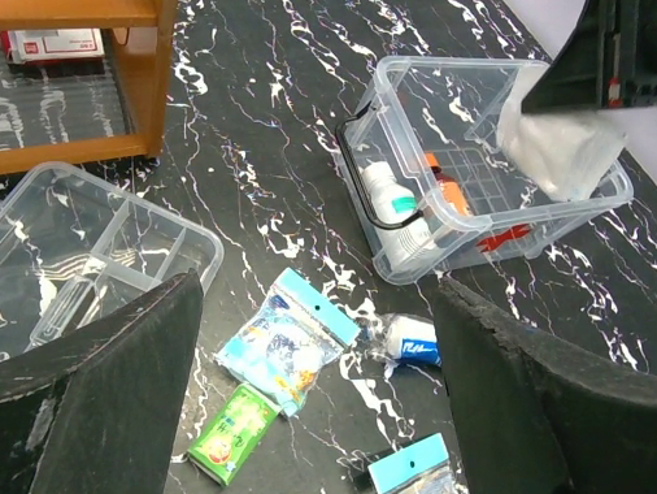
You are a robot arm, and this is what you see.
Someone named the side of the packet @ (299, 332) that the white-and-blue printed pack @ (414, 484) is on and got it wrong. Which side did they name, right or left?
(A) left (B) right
A
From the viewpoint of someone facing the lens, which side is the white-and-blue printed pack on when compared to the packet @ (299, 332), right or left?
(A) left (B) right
A
